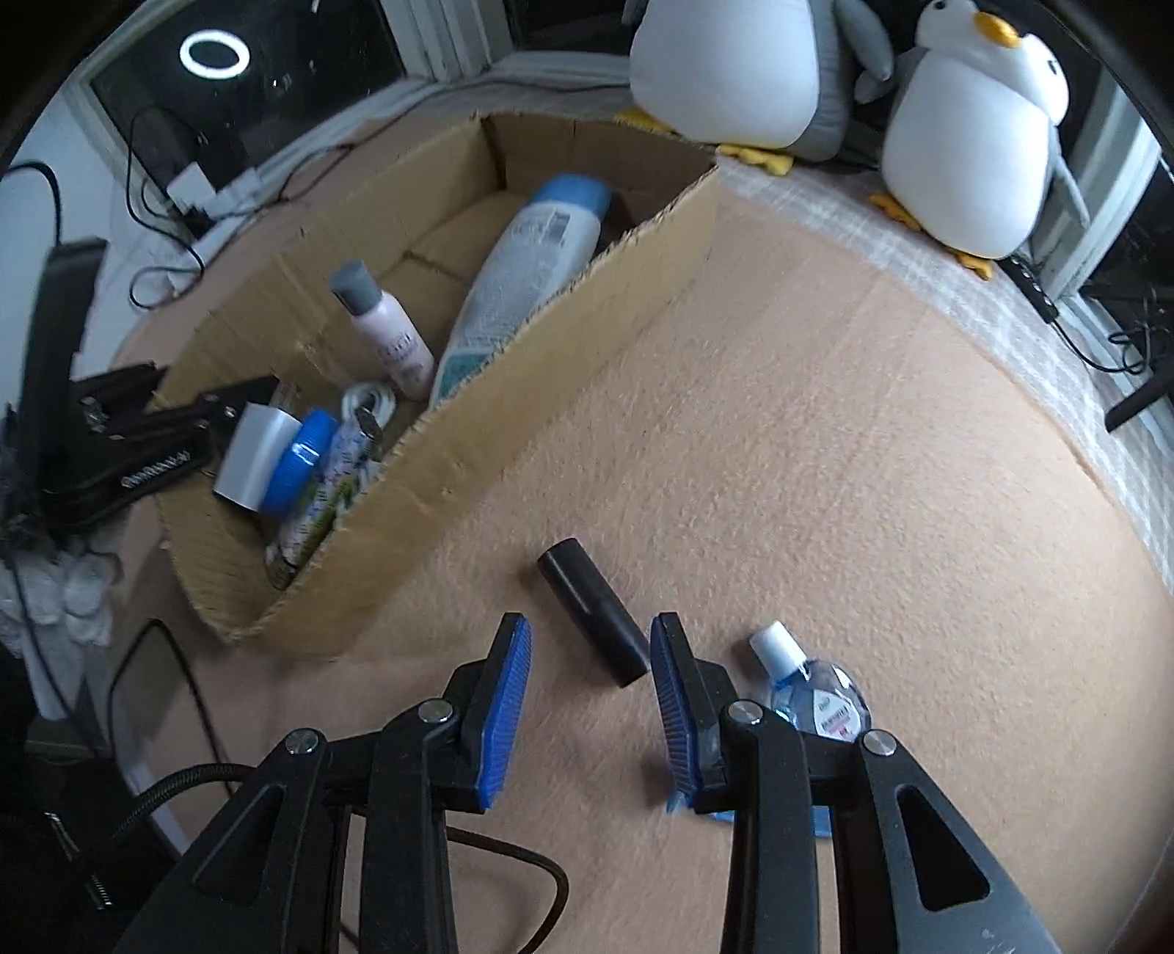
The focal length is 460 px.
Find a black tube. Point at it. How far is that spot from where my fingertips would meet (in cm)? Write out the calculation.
Where the fingertips would meet: at (592, 636), depth ≈ 12.9 cm
Black tube: at (593, 621), depth ≈ 14.2 cm
Ahead = object depth - fingertip depth = 14.2 - 12.9 = 1.3 cm
Right of the fingertips ≈ 0.0 cm
Down from the fingertips ≈ -0.1 cm
Distance = sqrt(ahead^2 + right^2 + down^2) = sqrt(1.3^2 + 0.0^2 + (-0.1)^2) = 1.3 cm
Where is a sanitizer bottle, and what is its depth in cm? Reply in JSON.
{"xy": [811, 694], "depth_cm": 12.5}
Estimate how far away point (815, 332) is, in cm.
18.6
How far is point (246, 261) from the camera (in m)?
0.277
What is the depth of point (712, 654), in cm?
14.7
